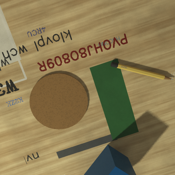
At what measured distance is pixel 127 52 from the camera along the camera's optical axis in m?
0.358

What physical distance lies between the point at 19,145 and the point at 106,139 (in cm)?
15.2

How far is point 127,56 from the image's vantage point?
359 millimetres

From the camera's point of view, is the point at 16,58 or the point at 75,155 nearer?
the point at 16,58

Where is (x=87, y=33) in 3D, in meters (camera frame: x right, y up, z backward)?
(0.000, 0.086, -0.346)

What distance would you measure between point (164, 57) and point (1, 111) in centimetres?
28.5

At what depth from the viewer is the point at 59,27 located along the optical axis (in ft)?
1.118

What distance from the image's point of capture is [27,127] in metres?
0.373

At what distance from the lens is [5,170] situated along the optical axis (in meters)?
0.387

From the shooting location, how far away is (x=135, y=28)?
0.350 meters

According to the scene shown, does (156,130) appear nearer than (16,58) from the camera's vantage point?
No

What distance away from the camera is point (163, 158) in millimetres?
406

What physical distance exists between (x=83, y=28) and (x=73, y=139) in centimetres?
19.0

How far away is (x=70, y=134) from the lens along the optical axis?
38.2cm

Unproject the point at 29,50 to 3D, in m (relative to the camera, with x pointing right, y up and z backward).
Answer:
(-0.092, 0.058, -0.345)

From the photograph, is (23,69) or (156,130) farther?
(156,130)

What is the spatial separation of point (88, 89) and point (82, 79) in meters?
0.019
